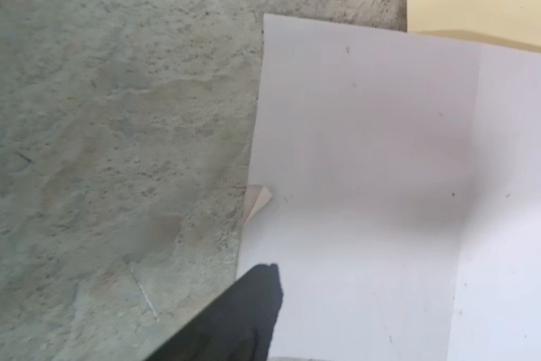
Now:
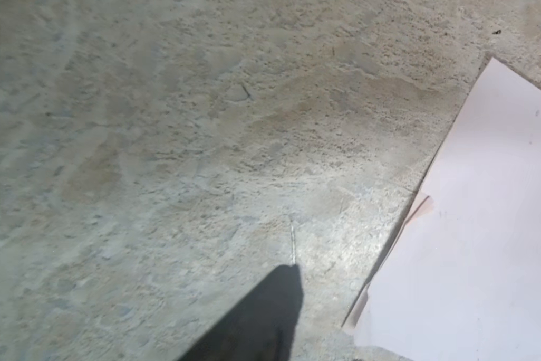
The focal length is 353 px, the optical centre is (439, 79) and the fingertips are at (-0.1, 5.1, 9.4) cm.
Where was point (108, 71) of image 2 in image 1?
out of view
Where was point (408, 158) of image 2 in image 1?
[224, 156]
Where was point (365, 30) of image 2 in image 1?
[117, 48]
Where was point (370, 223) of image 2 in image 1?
[213, 236]
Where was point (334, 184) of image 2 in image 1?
[155, 212]
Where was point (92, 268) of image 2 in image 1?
out of view
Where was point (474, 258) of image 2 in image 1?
[344, 232]
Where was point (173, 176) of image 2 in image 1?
out of view
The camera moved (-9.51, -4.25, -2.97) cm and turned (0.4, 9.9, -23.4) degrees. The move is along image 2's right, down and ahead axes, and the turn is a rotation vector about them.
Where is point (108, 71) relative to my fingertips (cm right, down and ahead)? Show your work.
In image 1: out of view, so can't triangulate
Estimated depth ≈ 11.6 cm
Right of the camera = (x - centre x) * depth / focal length = (108 - 439) * 11.6 / 353 = -10.9 cm
Down from the camera = (y - centre y) * depth / focal length = (71 - 79) * 11.6 / 353 = -0.3 cm
Offset = (right, down, depth) - fingertips = (-10.9, -0.3, 11.6) - (-0.1, 5.1, 9.4) = (-10.8, -5.4, 2.2) cm
Would the fingertips close on that exact spot? no
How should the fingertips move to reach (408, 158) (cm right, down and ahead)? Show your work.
In image 1: (224, 156)
Lens distortion: small
With the camera's turn undone = (224, 156) rotated by (-0.4, -9.9, 23.4) degrees = (114, 51)
Parallax in x = 114 - 408 = -294 px
Pixels from centre = 114 - 439 = -325 px
Depth = (focal length * move right - pixels from centre * move ahead) / parallax = (353 * (-9.51) - (-325) * (-2.97)) / (-294) = (-3357.03 - 965.25) / (-294) = -4322.28 / (-294) = 14.7 cm
Right of the camera ≈ -1.3 cm
Down from the camera ≈ 3.0 cm
Offset = (right, down, depth) - fingertips = (-1.3, 3.0, 14.7) - (-0.1, 5.1, 9.4) = (-1.2, -2.1, 5.3) cm
Would the fingertips close on that exact spot? no
